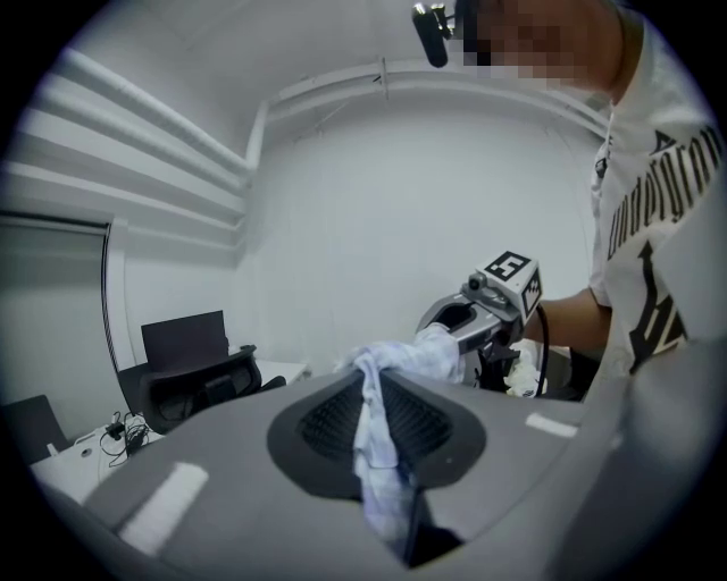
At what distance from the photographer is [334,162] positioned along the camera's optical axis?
115.5 cm

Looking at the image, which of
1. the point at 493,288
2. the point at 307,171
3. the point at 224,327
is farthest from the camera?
the point at 307,171

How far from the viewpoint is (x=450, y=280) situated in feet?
3.515

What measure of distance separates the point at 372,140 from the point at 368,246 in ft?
2.924

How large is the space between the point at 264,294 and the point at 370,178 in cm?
122.7

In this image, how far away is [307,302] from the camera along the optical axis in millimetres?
1234

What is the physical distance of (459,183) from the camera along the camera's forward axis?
3.349ft

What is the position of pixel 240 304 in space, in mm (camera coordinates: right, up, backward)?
(-1017, -123, -1213)

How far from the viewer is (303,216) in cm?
121.0

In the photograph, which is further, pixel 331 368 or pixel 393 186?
pixel 331 368

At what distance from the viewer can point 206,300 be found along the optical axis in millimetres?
938

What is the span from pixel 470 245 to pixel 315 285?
3.691 feet

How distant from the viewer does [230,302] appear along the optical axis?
1.142m

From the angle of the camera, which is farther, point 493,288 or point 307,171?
point 307,171

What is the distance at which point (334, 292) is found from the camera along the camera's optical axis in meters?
1.198

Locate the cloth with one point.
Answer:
(381, 454)

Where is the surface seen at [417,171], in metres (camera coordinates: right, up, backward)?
(0.373, 0.849, -1.064)

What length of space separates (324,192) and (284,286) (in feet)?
2.575
